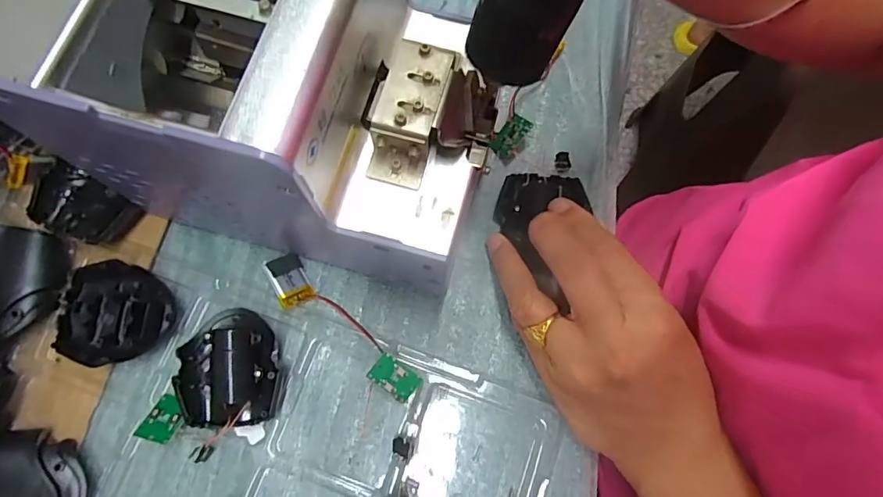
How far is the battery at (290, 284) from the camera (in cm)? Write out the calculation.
Endpoints: (278, 257), (300, 303)
True span ≈ 2.9 cm
Span in pixels = √((300 − 278)² + (303 − 257)²) = 51 px
Focal length ≈ 490 px
Distance = focal length × true span / span in pixels = 490 × 2.9 / 51 = 27.9 cm
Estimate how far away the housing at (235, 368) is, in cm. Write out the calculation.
Endpoints: (235, 307), (235, 427)
True span ≈ 6.3 cm
Span in pixels = 427 − 307 = 120 px
Distance = focal length × true span / span in pixels = 490 × 6.3 / 120 = 25.7 cm
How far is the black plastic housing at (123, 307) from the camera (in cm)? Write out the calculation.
Endpoints: (58, 315), (178, 314)
True span ≈ 6.5 cm
Span in pixels = √((178 − 58)² + (315 − 314)²) = 120 px
Distance = focal length × true span / span in pixels = 490 × 6.5 / 120 = 26.5 cm
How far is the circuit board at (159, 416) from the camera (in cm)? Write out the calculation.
Endpoints: (175, 396), (142, 438)
True span ≈ 2.8 cm
Span in pixels = √((175 − 142)² + (438 − 396)²) = 53 px
Distance = focal length × true span / span in pixels = 490 × 2.8 / 53 = 25.9 cm
